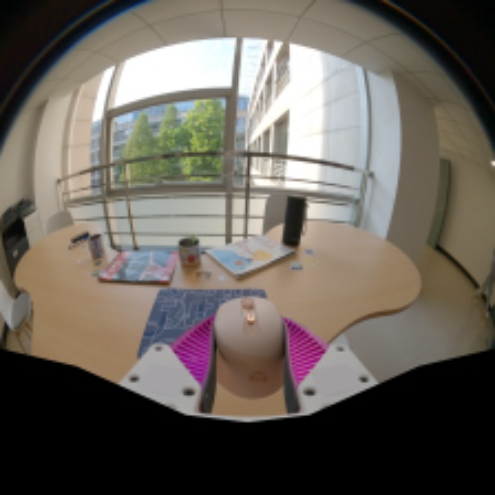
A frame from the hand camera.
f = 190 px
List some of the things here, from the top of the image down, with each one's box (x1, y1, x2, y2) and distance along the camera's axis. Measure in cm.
1. white chair: [263, 192, 287, 234], 151.4 cm
2. black cylindrical speaker: [283, 197, 307, 245], 75.6 cm
3. small potted plant: [179, 234, 201, 267], 59.6 cm
4. red and blue magazine: [99, 252, 179, 285], 59.8 cm
5. dark blue mouse pad: [137, 287, 265, 358], 43.9 cm

